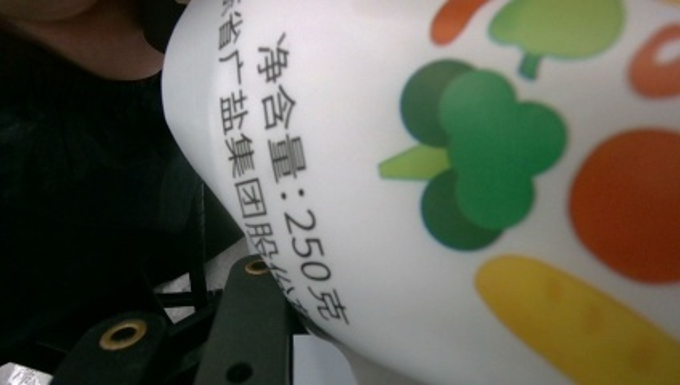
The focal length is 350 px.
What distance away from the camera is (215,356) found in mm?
63

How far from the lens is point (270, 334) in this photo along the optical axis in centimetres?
7.0

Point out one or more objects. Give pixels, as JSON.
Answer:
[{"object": "bag", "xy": [449, 161]}]

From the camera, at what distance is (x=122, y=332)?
0.230 ft
